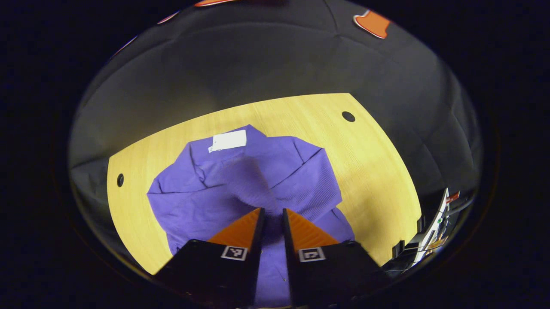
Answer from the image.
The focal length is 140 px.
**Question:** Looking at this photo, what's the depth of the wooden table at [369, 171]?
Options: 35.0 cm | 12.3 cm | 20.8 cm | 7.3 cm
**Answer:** 35.0 cm

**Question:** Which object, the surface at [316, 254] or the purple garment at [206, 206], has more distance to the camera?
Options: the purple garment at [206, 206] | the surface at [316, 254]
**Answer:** the purple garment at [206, 206]

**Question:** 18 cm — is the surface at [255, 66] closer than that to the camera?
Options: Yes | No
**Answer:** No

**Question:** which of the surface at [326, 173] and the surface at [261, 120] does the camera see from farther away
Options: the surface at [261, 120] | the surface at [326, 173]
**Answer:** the surface at [261, 120]

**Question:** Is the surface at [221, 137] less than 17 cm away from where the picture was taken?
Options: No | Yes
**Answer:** No

